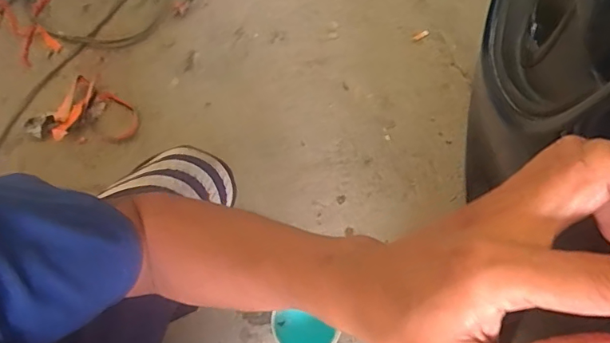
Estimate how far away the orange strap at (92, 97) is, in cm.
98.7
